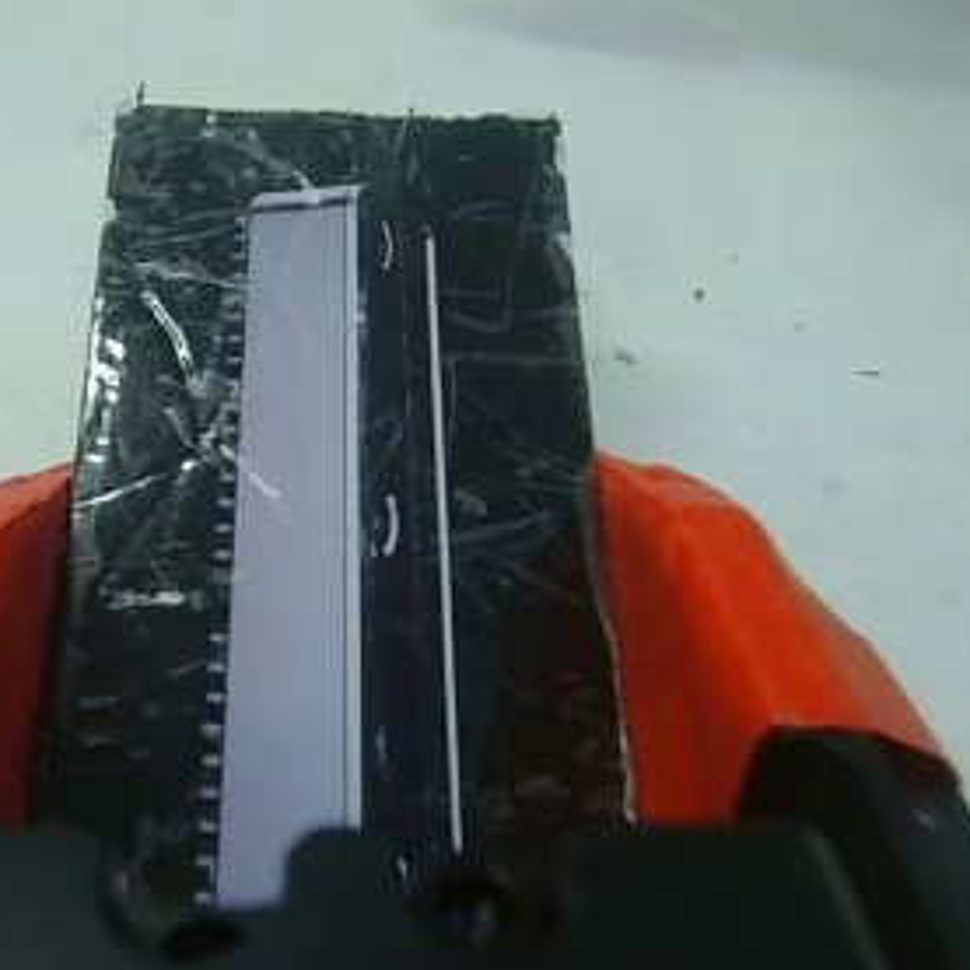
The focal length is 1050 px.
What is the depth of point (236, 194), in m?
0.14
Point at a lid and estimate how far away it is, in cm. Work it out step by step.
Location: (327, 470)
Endpoints: (71, 509), (597, 509)
Size in pixels = 597 − 71 = 526 px
Real size ≈ 5.9 cm
Depth = focal length × real size / size in pixels = 1050 × 5.9 / 526 = 11.8 cm
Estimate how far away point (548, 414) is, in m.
0.12
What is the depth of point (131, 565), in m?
0.12
